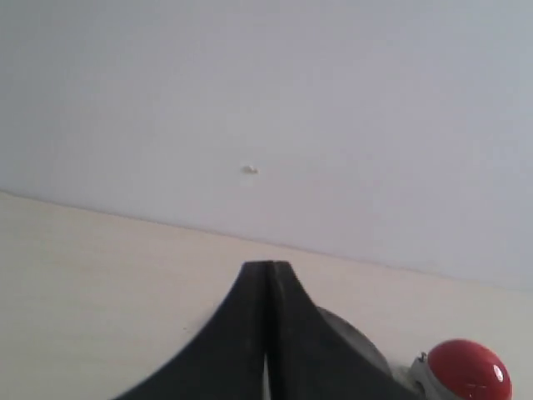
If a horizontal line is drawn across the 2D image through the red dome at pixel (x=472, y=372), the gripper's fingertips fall above it.
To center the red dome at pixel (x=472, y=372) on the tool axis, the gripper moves 22.1 cm to the right and 27.7 cm down.
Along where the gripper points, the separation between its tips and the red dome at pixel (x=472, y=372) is 24.4 cm.
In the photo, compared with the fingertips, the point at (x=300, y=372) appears lower.
